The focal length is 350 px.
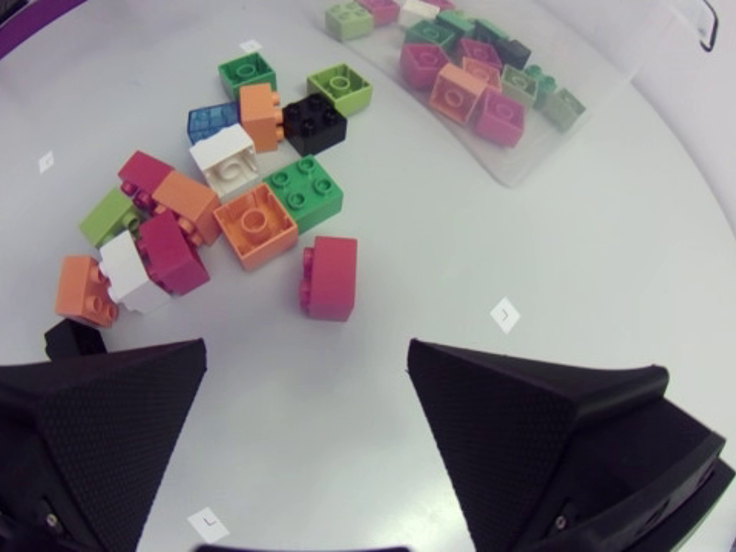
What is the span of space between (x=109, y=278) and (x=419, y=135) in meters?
0.207

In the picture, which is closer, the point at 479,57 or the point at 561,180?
the point at 479,57

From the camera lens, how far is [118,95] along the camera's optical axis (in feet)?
0.672

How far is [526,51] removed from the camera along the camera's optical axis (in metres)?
0.156

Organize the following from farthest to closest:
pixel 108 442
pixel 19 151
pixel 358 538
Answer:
pixel 19 151 > pixel 358 538 > pixel 108 442

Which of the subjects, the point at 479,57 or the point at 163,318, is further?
the point at 479,57

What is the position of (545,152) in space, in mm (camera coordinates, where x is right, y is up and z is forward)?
(120, 78, 200)

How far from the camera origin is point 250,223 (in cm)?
16.8

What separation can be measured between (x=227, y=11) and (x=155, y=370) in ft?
1.175

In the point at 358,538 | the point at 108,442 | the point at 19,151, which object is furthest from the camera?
the point at 19,151

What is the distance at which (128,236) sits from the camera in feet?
0.457

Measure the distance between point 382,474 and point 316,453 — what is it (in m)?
0.035

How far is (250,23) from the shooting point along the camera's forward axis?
25.1 centimetres

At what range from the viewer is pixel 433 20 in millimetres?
184

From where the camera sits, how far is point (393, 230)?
19.7 centimetres

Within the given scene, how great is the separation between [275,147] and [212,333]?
0.118 metres

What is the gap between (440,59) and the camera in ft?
0.676

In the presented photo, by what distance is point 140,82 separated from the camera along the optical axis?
21.2 centimetres

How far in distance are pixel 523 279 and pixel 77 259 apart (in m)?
0.250

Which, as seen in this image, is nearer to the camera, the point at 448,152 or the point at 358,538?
the point at 358,538

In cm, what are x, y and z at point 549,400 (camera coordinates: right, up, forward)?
(3.2, -2.1, 5.2)

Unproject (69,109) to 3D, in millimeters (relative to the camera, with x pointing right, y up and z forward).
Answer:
(-255, 146, 195)

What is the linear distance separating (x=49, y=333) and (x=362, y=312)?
0.163 m
